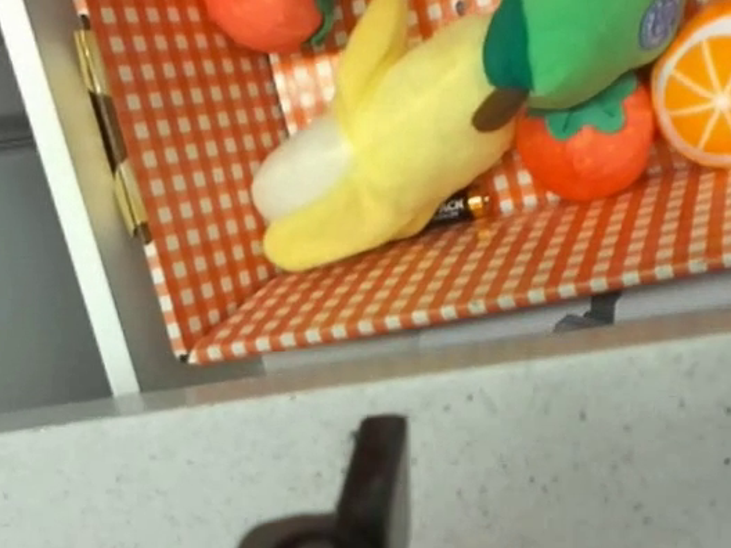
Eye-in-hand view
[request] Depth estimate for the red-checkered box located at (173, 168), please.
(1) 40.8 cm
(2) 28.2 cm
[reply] 1
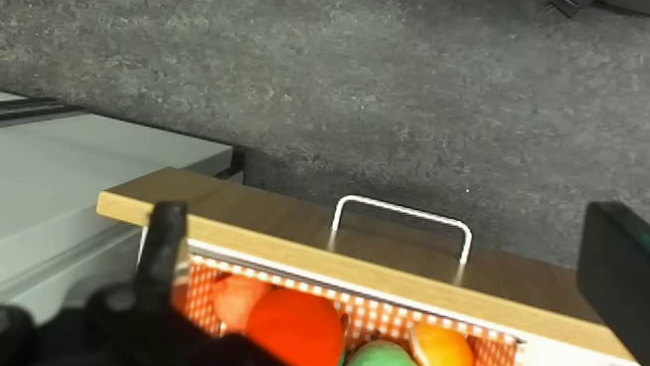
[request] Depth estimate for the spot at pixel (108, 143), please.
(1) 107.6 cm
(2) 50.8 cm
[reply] 1
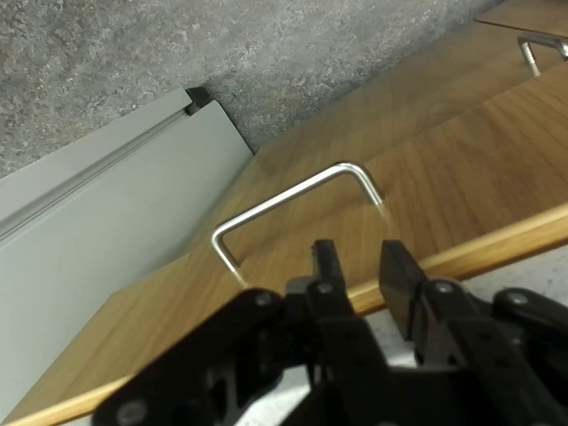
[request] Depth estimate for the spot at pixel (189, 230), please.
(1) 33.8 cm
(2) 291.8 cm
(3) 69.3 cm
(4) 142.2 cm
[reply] 3
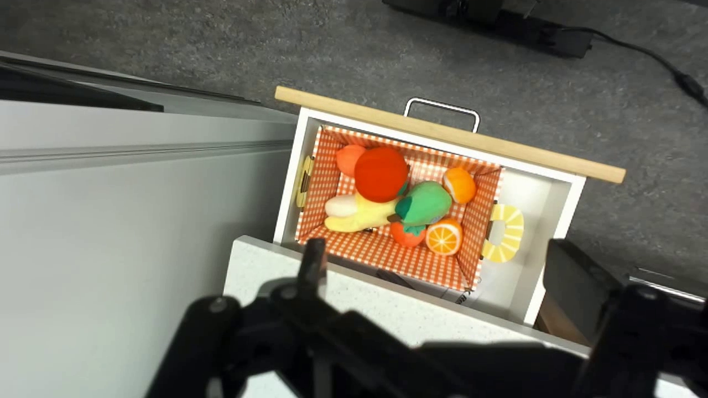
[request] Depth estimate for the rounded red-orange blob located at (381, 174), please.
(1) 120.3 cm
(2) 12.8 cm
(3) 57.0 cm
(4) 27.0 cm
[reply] 3
